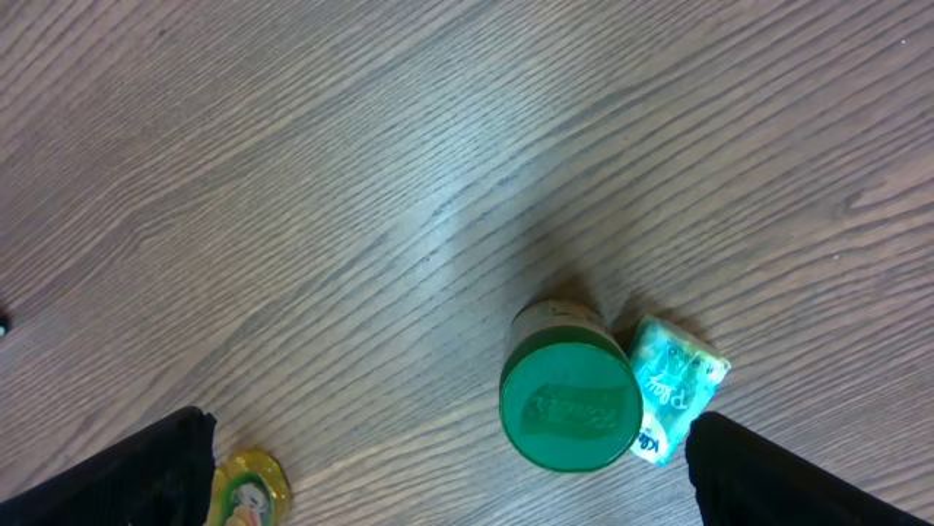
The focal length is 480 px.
If the gripper and the green-lidded jar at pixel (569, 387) were listed in the camera's left-to-right order, would the green-lidded jar come first? no
In a swap of the small teal packet at pixel (679, 370) and the small yellow bottle at pixel (251, 496), is the small yellow bottle at pixel (251, 496)'s trip across the image toward the right or left? right
From the viewpoint of someone looking back toward the camera, is the small yellow bottle at pixel (251, 496) right of the green-lidded jar? yes
If the photo is cropped starting at the lower edge, would the green-lidded jar be removed before the small yellow bottle at pixel (251, 496)? no
Would the green-lidded jar lead if the green-lidded jar and the small yellow bottle at pixel (251, 496) got reeled in toward the camera together? yes
If the gripper traveled in a straight line from the camera to each object, which trip would be shorter, the green-lidded jar or the small yellow bottle at pixel (251, 496)? the green-lidded jar
